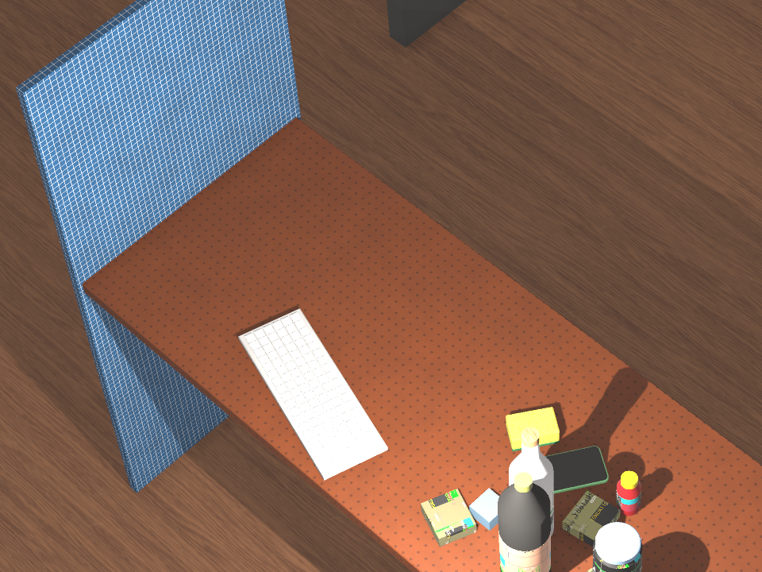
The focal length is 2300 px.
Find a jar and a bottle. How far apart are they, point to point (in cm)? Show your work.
Jar: at (617, 549), depth ~ 384.2 cm
Bottle: at (524, 527), depth ~ 378.6 cm
Offset across the image ~ 16.6 cm
Depth offset = 384.2 - 378.6 = 5.6 cm
Straight-line distance = sqrt(offset across the image**2 + depth offset**2) = sqrt(16.6**2 + 5.6**2) = 17.5 cm
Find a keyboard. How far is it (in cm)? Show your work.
Position in the image: (313, 394)
Edge pixels: (283, 411), (341, 375)
Span in pixels = sqrt((341 - 283)**2 + (411 - 375)**2) = 68 px
Actual span ~ 12.8 cm
Distance = focal length * actual span / span in pixels = 2300 * 12.8 / 68 = 432.9 cm
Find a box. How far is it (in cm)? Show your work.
Position in the image: (448, 517)
Edge pixels: (440, 496), (457, 538)
Span in pixels = sqrt((457 - 440)**2 + (538 - 496)**2) = 45 px
Actual span ~ 8.4 cm
Distance = focal length * actual span / span in pixels = 2300 * 8.4 / 45 = 429.3 cm
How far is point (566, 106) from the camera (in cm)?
563.0
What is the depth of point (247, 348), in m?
4.306
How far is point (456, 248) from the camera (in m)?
4.432
